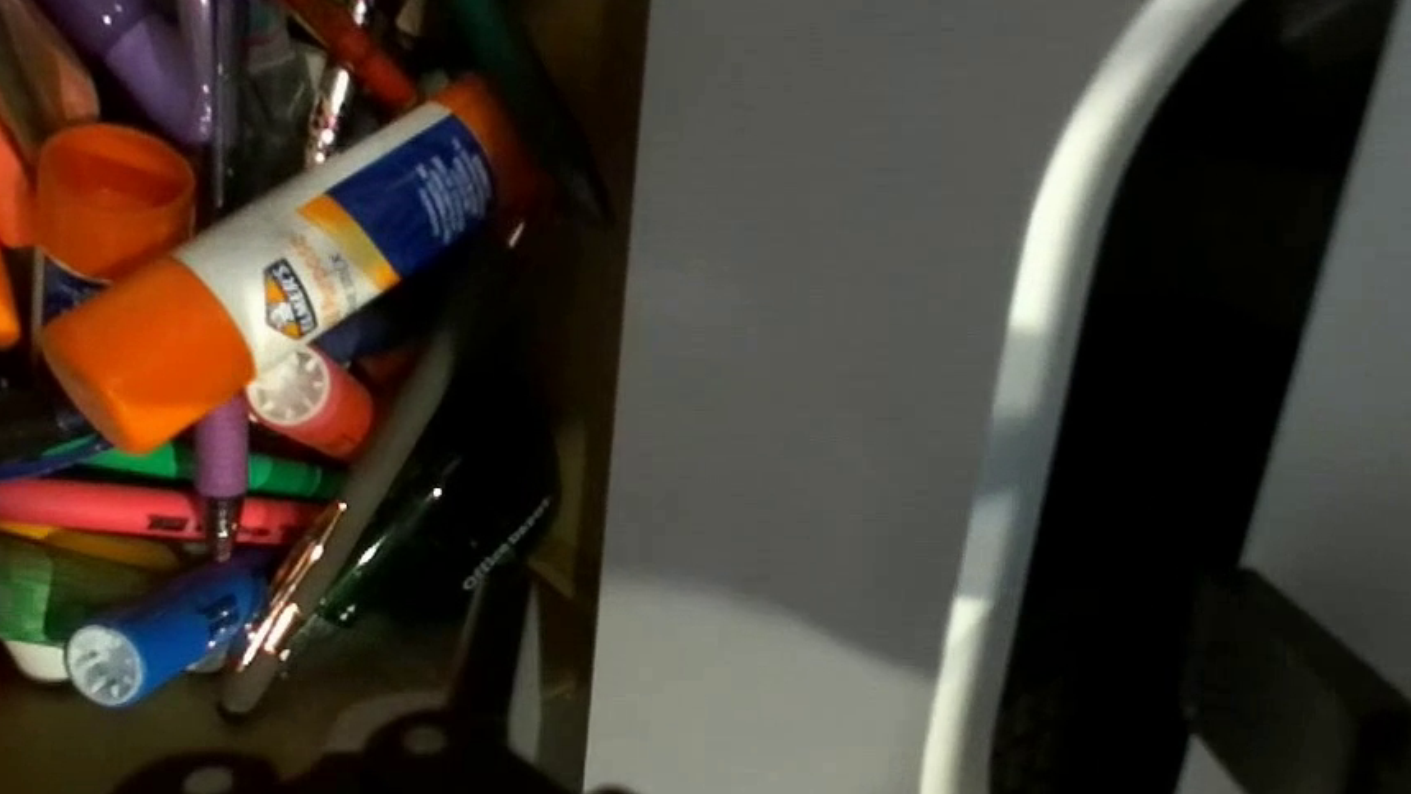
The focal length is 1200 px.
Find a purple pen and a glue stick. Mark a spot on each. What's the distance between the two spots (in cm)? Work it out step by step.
Purple pen: at (96, 4), depth: about 22.7 cm
Glue stick: at (155, 352), depth: about 20.8 cm
Gap in the image plane: about 7.0 cm
Depth gap = 22.7 - 20.8 = 1.9 cm
Distance = sqrt(gap in the image plane^2 + depth gap^2) = sqrt(7.0^2 + 1.9^2) = 7.3 cm
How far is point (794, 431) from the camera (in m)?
0.19
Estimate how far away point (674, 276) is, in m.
0.21
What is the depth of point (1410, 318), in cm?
14.4
